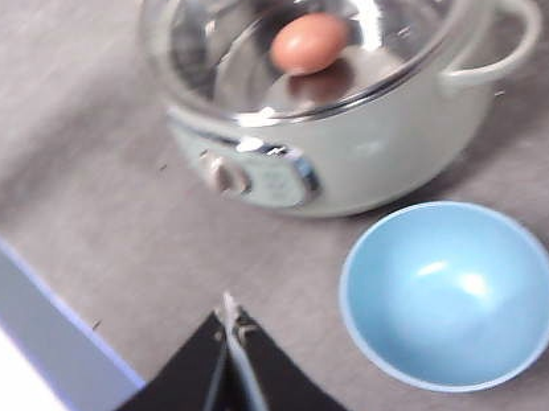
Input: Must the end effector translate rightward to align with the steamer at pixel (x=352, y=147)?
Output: Yep
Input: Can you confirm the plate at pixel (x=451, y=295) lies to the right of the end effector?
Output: Yep
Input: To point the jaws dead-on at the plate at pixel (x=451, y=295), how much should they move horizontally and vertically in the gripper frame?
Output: Right: 5.7 inches, then down: 4.8 inches
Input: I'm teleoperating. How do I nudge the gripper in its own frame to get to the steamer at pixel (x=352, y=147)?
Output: Right: 3.0 inches, then down: 0.9 inches, then forward: 9.4 inches
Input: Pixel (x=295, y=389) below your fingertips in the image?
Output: Yep
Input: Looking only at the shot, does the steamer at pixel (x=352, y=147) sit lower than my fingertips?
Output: Nope
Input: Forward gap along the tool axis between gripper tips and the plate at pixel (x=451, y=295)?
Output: Approx. 9.0 inches
